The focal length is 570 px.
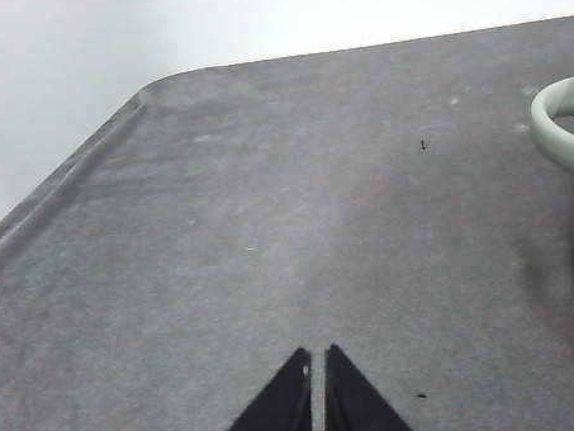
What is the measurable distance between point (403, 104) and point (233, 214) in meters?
0.21

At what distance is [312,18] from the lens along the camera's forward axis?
715 millimetres

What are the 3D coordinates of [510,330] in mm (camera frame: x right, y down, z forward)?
(112, 58, 282)

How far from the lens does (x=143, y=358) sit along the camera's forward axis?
326 mm

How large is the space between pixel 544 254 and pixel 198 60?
0.56 meters

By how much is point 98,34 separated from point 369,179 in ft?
1.46

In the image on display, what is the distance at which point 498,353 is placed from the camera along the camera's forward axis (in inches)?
10.72

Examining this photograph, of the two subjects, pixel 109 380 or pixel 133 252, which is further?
pixel 133 252

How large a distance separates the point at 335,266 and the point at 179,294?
10.1cm

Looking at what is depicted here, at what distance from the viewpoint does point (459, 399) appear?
25.5 centimetres

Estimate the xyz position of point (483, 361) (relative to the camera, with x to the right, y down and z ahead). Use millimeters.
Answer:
(94, 70, 270)

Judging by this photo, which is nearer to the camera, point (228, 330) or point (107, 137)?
point (228, 330)

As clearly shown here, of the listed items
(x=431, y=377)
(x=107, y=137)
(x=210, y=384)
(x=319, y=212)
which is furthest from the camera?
(x=107, y=137)

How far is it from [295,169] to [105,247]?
162 mm

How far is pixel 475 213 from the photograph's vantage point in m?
0.37

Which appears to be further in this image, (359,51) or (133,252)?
(359,51)

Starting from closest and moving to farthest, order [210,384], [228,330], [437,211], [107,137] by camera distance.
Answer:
[210,384]
[228,330]
[437,211]
[107,137]

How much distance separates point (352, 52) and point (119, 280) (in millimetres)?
451

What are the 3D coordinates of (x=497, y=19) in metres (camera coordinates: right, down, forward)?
(0.250, -0.233, 0.678)

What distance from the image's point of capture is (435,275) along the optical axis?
33.0 cm

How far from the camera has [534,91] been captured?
20.03 inches

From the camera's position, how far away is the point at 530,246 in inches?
13.10

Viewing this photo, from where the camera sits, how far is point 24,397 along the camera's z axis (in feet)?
1.05
